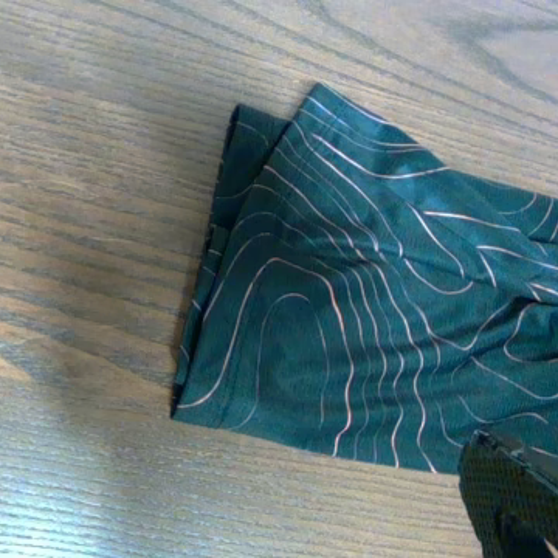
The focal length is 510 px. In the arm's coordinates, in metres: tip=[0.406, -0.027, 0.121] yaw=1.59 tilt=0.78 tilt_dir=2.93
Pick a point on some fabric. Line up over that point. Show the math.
Fabric: at (431, 304)
Going straight down, the gripper lands at: (158, 442)
Gap right in the picture ≈ 0.131 m
Gap up in the picture ≈ 0.066 m
Picture right, in the arm's axes = (cos(yaw), sin(yaw)) = (cos(1.59), sin(1.59)) = (-0.019, 1.000)
Picture up, in the arm's axes = (-sin(yaw), cos(yaw)) = (-1.000, -0.019)
Move = gap right · picture right + gap up · picture up = 0.131 · (-0.019, 1.000) + 0.066 · (-1.000, -0.019) = (-0.068, 0.130) m
Goal = tip + move = (0.406, -0.027) + (-0.068, 0.130) = (0.338, 0.103) m
Distance to move = √((-0.068)² + 0.130²) = 0.147 m
Lined up before the move (within 0.02 m)? 0.147 ≥ 0.02, so no
